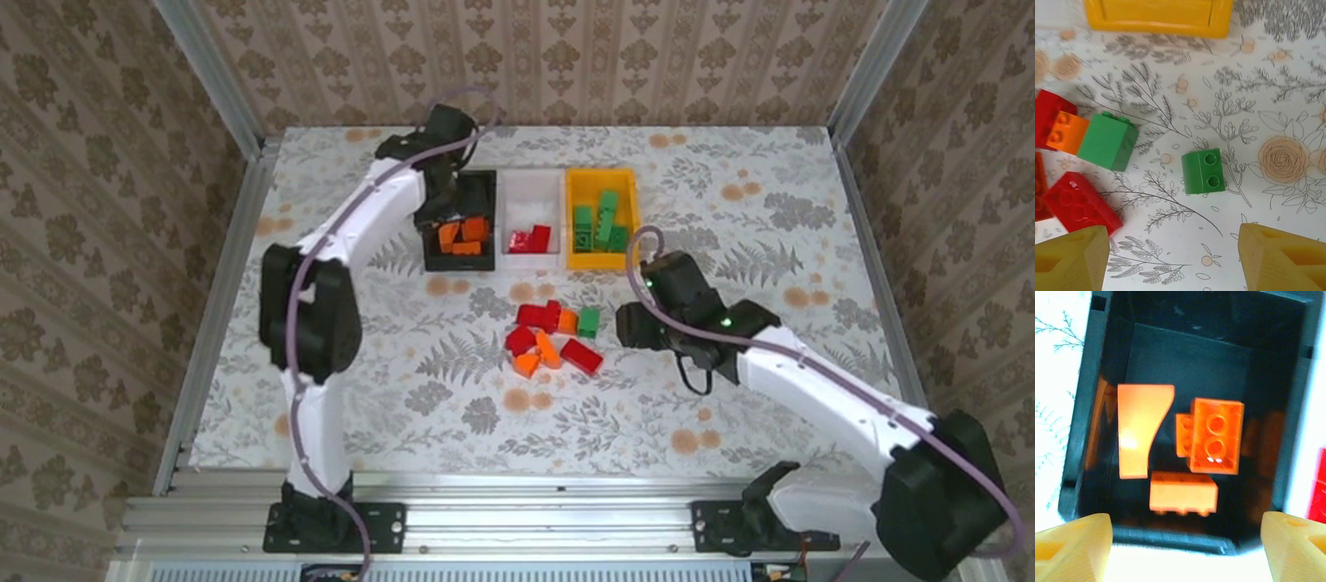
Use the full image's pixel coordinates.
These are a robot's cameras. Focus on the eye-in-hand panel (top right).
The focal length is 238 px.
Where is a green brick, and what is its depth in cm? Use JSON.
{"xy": [1203, 171], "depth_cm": 17.1}
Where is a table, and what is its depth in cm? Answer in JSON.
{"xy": [1290, 85], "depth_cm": 20.1}
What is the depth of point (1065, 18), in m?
0.205
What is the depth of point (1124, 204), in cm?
20.7
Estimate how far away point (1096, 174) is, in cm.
21.5
